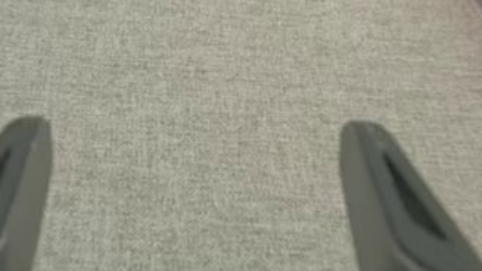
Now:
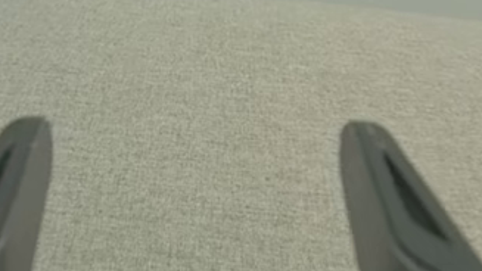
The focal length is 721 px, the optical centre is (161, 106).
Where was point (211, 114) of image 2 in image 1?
out of view
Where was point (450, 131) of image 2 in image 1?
out of view
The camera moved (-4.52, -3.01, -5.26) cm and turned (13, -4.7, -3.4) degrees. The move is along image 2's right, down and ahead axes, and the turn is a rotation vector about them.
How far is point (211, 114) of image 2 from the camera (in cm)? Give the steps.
Match in image 1: out of view, so can't triangulate
Estimated depth ≈ 33.0 cm
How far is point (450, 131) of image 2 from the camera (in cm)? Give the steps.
Match in image 1: out of view, so can't triangulate
Estimated depth ≈ 32.9 cm
